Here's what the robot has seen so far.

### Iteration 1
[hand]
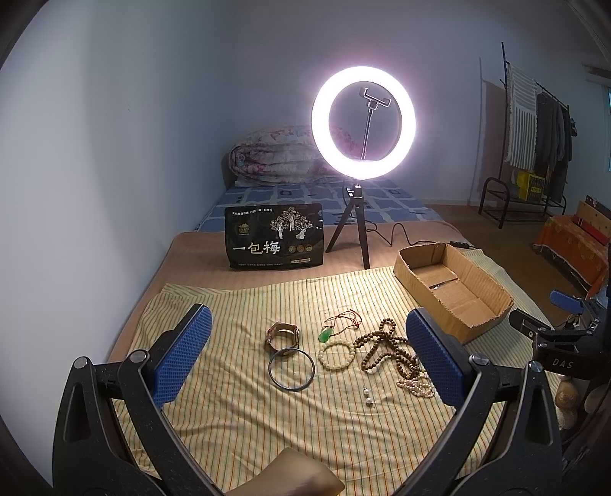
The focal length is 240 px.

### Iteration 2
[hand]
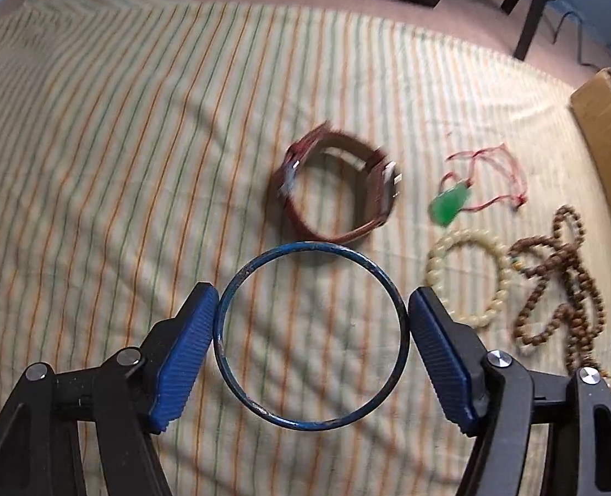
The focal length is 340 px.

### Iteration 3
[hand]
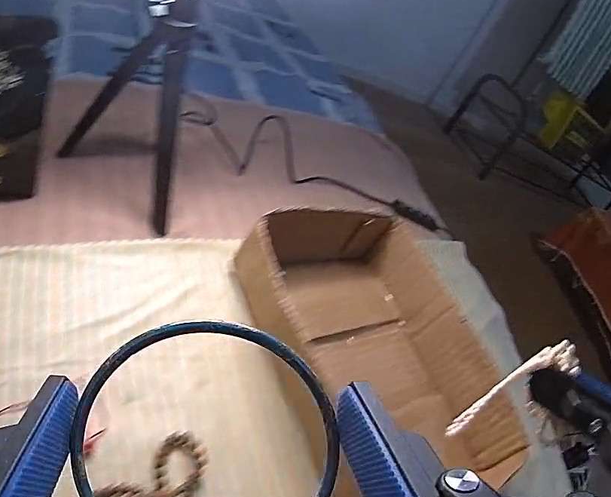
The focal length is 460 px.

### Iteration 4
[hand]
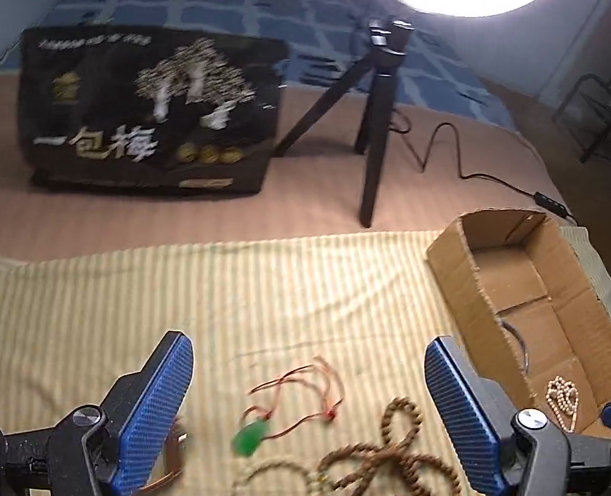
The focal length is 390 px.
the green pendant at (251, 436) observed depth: 0.244 m
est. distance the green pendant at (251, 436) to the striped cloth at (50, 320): 0.173 m
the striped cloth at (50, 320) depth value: 0.246 m
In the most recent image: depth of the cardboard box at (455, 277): 0.334 m
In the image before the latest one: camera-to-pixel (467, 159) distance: 1.966 m
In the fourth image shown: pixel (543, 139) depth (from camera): 1.521 m
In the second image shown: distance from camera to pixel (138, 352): 0.079 m
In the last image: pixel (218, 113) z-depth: 0.313 m
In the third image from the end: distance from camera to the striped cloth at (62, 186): 0.145 m
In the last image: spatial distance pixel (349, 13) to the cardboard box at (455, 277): 0.810 m
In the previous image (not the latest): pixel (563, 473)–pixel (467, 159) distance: 1.702 m
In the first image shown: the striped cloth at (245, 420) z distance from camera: 0.248 m
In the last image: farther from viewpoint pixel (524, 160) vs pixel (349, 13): pixel (349, 13)
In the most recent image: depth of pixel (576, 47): 1.555 m
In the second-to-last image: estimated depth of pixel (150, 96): 0.525 m
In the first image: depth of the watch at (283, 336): 0.390 m
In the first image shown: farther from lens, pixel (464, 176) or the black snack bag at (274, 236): pixel (464, 176)
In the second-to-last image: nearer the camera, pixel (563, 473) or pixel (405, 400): pixel (405, 400)
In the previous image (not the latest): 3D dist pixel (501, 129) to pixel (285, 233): 2.456 m
